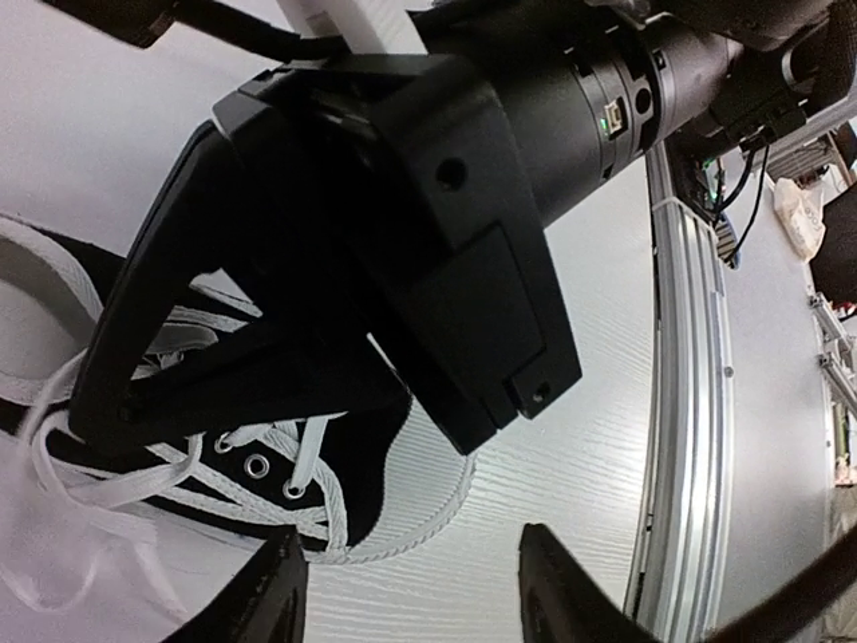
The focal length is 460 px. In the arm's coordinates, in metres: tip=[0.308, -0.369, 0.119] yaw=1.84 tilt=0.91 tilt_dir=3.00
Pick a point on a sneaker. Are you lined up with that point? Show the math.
Sneaker: at (370, 482)
Going straight down, the gripper lands at: (327, 523)
Error right in the picture ≈ 0.017 m
Error up in the picture ≈ 0.016 m
Picture right, in the arm's axes = (cos(yaw), sin(yaw)) = (cos(1.84), sin(1.84)) = (-0.266, 0.964)
Picture up, in the arm's axes = (-sin(yaw), cos(yaw)) = (-0.964, -0.266)
Move = error right × picture right + error up × picture up = 0.017 × (-0.266, 0.964) + 0.016 × (-0.964, -0.266) = (-0.020, 0.012) m
Goal = tip + move = (0.308, -0.369) + (-0.020, 0.012) = (0.288, -0.357) m
Length of the move = √((-0.020)² + 0.012²) = 0.023 m
Lined up (within 0.02 m)? 0.023 ≥ 0.02, so no
